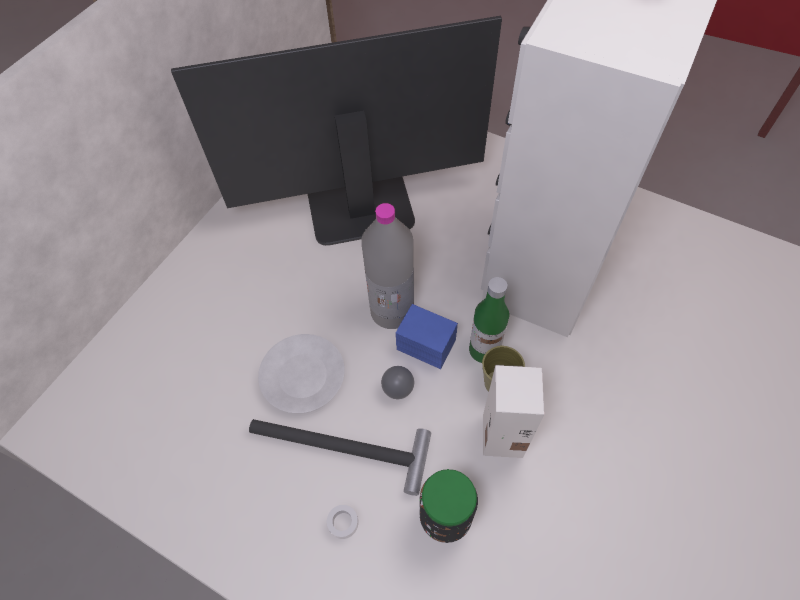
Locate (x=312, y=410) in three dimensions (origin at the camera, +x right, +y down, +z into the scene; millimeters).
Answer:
(-158, 199, 1110)

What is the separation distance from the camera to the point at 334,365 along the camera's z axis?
116.3 cm

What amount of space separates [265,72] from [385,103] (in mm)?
226

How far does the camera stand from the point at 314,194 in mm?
1385

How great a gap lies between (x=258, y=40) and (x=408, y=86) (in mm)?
392

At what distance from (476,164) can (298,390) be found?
671mm

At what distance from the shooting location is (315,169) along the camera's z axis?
1235mm

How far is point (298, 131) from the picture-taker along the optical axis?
114.3 cm

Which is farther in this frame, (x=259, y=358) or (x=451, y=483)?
(x=259, y=358)

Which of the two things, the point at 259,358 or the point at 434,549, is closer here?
the point at 434,549

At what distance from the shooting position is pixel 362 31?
3.080 metres

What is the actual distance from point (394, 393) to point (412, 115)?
524mm

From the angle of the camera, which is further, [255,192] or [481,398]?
[255,192]

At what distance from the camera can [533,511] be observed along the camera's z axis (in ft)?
3.374

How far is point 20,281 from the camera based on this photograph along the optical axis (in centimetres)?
101.1

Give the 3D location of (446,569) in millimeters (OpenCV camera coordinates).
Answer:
(74, 431, 986)

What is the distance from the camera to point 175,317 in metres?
1.240
